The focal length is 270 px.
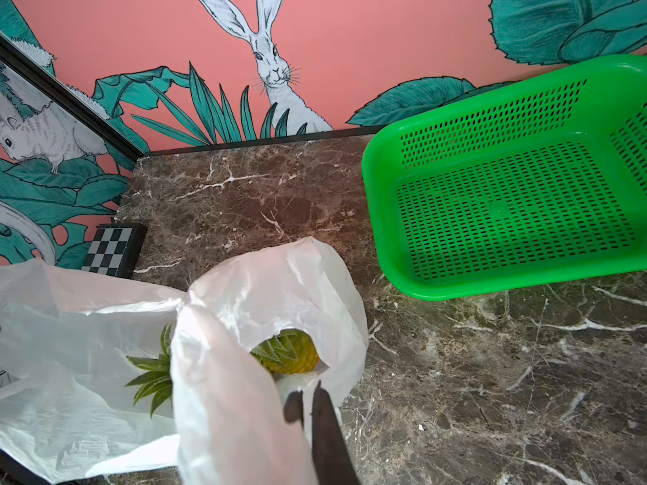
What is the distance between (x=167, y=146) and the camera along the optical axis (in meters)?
0.76

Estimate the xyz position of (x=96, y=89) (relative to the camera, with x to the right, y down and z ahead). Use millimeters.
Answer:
(-539, -336, 609)

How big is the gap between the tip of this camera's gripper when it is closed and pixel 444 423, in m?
0.37

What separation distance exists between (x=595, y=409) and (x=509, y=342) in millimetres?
101

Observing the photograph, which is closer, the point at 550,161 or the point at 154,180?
the point at 550,161

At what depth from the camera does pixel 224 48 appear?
499 mm

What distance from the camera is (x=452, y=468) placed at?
0.35 meters

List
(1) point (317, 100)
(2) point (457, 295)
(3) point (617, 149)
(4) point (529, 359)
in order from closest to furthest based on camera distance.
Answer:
(2) point (457, 295) → (4) point (529, 359) → (3) point (617, 149) → (1) point (317, 100)

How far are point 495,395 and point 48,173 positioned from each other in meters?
0.97

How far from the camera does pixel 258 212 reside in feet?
1.90

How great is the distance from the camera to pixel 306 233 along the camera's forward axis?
0.53 metres

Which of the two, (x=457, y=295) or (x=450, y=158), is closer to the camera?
(x=457, y=295)

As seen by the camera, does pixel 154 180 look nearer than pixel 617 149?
No

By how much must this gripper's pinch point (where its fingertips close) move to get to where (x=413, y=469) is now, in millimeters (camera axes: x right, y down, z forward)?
(124, 225, 267)

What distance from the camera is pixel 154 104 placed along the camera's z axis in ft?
2.07

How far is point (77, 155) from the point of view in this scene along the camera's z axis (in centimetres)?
65.9

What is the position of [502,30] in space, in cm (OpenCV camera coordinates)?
(26.3, -29.3, 43.1)

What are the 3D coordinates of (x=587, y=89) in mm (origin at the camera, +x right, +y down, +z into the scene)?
(367, -199, 414)

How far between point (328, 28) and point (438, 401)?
0.56 m

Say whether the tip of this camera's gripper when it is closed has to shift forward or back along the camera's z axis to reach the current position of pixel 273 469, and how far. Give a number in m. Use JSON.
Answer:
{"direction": "back", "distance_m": 0.033}

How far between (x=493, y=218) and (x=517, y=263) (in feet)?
0.23

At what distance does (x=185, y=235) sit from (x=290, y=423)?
0.63 m

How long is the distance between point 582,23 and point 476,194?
245mm

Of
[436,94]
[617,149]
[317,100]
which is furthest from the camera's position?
[317,100]

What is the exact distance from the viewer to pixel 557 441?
34.0 centimetres

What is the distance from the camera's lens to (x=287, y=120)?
0.63 metres

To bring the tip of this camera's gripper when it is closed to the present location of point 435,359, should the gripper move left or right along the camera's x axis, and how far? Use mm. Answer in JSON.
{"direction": "right", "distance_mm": 166}
